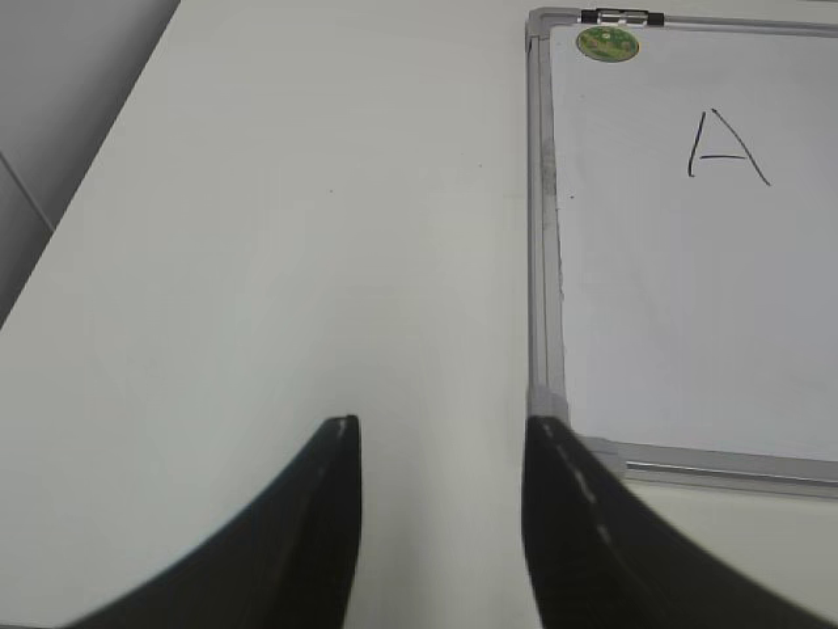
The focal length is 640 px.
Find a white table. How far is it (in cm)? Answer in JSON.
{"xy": [262, 236], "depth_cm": 45.8}
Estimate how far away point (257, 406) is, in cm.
37.7
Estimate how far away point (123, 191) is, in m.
0.484
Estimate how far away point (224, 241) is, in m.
0.454
